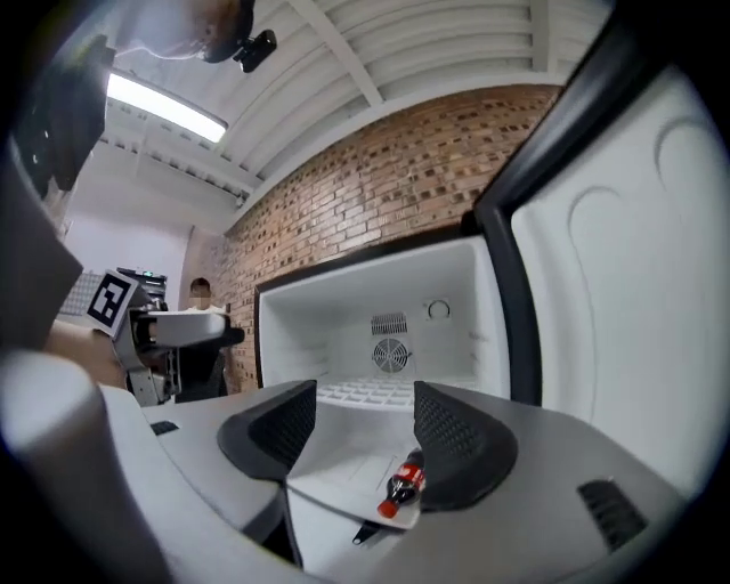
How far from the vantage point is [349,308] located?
452mm

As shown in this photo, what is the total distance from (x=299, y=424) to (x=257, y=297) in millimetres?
322

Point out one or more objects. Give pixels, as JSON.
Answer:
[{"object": "cola bottle", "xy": [403, 487]}]

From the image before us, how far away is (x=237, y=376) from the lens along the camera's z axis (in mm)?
1287

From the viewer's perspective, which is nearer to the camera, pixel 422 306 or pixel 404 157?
pixel 422 306

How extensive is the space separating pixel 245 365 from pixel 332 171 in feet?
5.387

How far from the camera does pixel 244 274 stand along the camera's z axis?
1.364m

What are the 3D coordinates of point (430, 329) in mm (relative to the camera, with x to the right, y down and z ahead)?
(143, 74, 369)

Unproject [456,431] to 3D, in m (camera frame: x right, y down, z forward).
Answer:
(0.035, 0.053, 0.053)

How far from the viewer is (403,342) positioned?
0.389 metres

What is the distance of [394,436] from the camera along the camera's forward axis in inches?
14.31

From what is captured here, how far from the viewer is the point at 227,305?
4.929ft

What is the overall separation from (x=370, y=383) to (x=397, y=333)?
0.431 feet

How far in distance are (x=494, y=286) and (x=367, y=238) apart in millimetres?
705

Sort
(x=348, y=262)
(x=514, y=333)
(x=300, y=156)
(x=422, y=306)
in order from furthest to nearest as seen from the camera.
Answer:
(x=300, y=156) → (x=422, y=306) → (x=348, y=262) → (x=514, y=333)

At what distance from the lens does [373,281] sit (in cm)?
27.0

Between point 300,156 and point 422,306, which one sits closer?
point 422,306

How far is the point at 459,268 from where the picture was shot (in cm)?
21.9
